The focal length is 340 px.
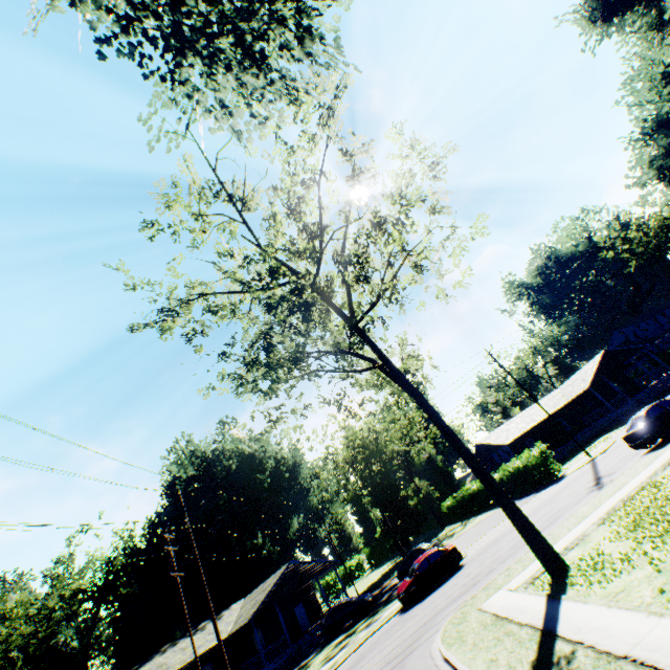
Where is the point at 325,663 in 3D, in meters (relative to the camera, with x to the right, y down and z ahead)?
(-0.61, 20.04, 20.45)

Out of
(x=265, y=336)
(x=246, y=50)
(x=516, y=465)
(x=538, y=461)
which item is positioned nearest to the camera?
(x=246, y=50)

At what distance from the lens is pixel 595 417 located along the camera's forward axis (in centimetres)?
4112

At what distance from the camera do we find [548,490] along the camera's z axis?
2603cm

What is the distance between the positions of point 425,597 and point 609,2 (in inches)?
1423

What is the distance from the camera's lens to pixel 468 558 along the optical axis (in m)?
22.1

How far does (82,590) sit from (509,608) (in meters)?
50.0

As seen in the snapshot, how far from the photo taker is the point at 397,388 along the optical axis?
1689cm

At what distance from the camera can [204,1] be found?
37.5ft

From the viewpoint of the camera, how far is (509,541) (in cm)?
1933

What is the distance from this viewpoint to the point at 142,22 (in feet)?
33.4

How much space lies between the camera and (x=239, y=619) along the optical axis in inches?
1212

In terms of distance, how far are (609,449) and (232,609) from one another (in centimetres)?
3875

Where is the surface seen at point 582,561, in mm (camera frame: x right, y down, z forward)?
(8066, 7384, 10914)

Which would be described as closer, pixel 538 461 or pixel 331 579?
pixel 538 461

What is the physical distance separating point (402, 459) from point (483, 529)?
4300cm

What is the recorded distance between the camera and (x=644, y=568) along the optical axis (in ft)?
27.3

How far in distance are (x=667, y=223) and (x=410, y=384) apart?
5996cm

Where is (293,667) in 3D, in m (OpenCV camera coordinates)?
(-3.29, 26.45, 26.66)

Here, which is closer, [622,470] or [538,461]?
[622,470]

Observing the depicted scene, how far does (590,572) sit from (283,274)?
1465 centimetres

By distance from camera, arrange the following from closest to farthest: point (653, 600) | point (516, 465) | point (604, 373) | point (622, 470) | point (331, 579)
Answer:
point (653, 600) < point (622, 470) < point (516, 465) < point (604, 373) < point (331, 579)
